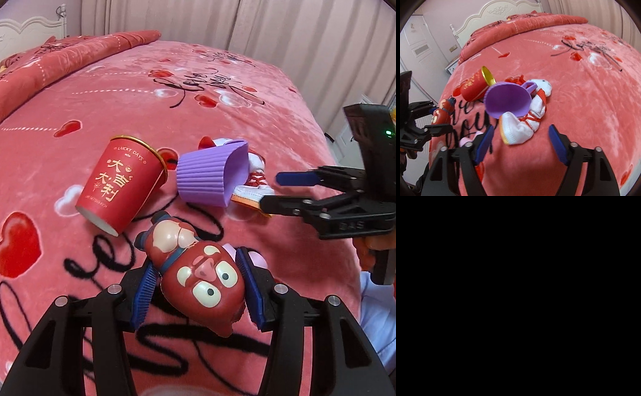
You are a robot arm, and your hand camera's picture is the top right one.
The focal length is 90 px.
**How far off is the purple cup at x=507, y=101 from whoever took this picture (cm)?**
around 14.4 cm

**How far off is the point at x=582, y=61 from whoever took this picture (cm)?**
around 21.2 cm

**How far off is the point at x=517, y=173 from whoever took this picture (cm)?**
around 10.5 cm

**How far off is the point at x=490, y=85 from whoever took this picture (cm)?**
around 19.2 cm

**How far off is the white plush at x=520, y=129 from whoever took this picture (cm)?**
around 12.1 cm

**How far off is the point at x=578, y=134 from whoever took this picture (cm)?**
around 11.4 cm

